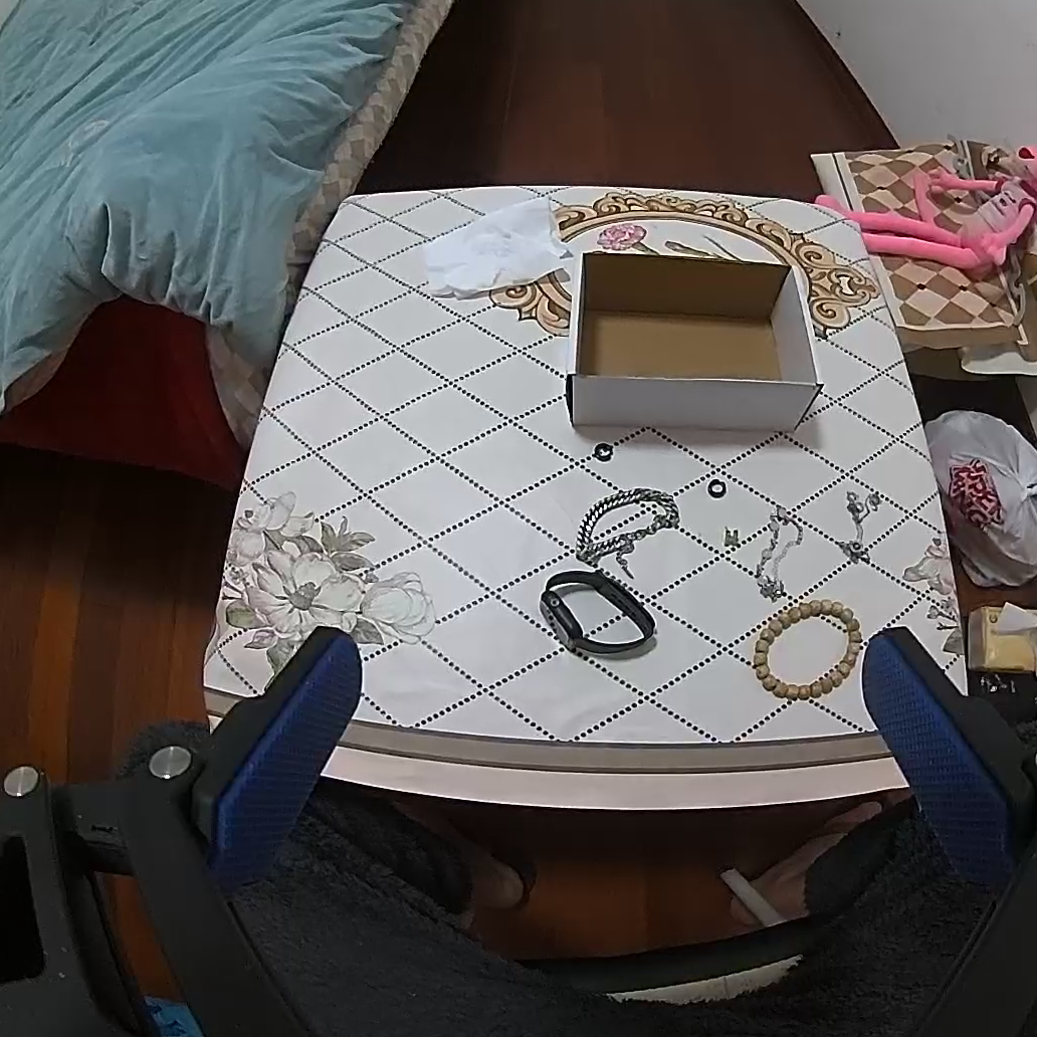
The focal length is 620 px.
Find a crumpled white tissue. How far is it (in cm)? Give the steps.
Location: (492, 251)
Endpoints: (425, 275), (556, 231)
Span in the image = sqrt((556 - 425)^2 + (275 - 231)^2) = 138 px
True span ≈ 12.8 cm
Depth = focal length * true span / span in the image = 620 * 12.8 / 138 = 57.5 cm
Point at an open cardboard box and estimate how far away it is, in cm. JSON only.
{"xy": [689, 342], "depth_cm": 50.8}
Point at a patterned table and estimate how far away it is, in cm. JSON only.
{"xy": [422, 452], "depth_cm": 45.4}
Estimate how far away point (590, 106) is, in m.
1.406
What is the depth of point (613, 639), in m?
0.397
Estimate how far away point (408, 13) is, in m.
0.766
